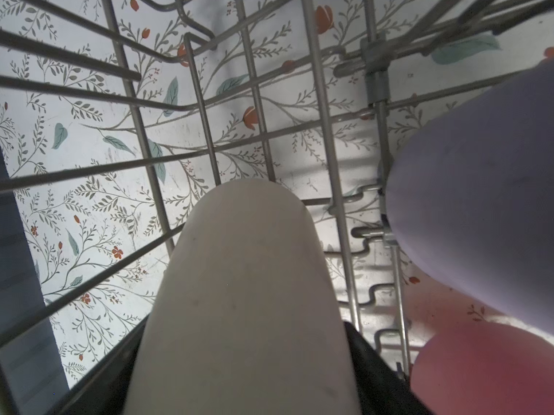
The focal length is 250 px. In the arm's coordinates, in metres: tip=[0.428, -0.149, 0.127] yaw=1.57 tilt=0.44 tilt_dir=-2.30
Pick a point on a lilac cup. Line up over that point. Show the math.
Lilac cup: pixel (500, 186)
Where the gripper would land: (289, 238)
Gap right in the image ≈ 0.064 m
Gap up in the image ≈ 0.059 m
Image right, in the arm's axes = (cos(yaw), sin(yaw)) = (cos(1.57), sin(1.57)) = (0.001, 1.000)
Image up, in the arm's axes = (-sin(yaw), cos(yaw)) = (-1.000, 0.001)
Move = gap right × image right + gap up × image up = 0.064 × (0.001, 1.000) + 0.059 × (-1.000, 0.001) = (-0.059, 0.064) m
Target = tip + move = (0.428, -0.149) + (-0.059, 0.064) = (0.369, -0.085) m
Length of the move = √((-0.059)² + 0.064²) = 0.087 m
Lined up before moving (within 0.02 m)? 0.087 ≥ 0.02, so no
